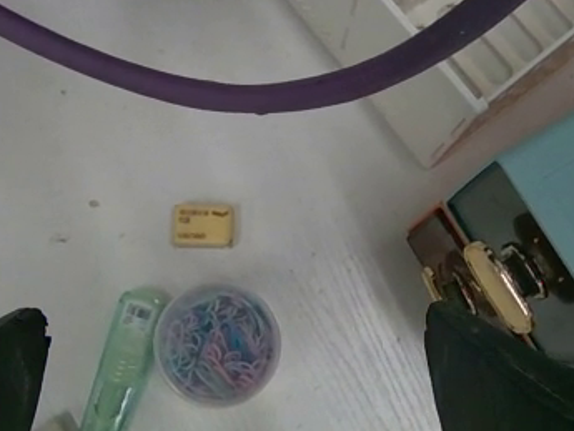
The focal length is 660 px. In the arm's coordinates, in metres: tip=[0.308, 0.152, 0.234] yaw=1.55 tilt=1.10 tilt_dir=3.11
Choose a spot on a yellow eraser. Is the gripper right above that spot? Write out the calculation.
Yellow eraser: at (200, 223)
Going straight down, the gripper lands at: (240, 355)
Offset right in the image ~ -0.022 m
Offset up in the image ~ 0.073 m
Image right, in the arm's axes = (cos(yaw), sin(yaw)) = (cos(1.55), sin(1.55)) = (0.021, 1.000)
Image up, in the arm's axes = (-sin(yaw), cos(yaw)) = (-1.000, 0.021)
Move = offset right * image right + offset up * image up = -0.022 * (0.021, 1.000) + 0.073 * (-1.000, 0.021) = (-0.073, -0.020) m
New position = tip + move = (0.308, 0.152) + (-0.073, -0.020) = (0.235, 0.132) m
Length of the move = sqrt((-0.073)**2 + (-0.020)**2) = 0.076 m
Lined up (within 0.02 m)? 0.076 >= 0.02, so no
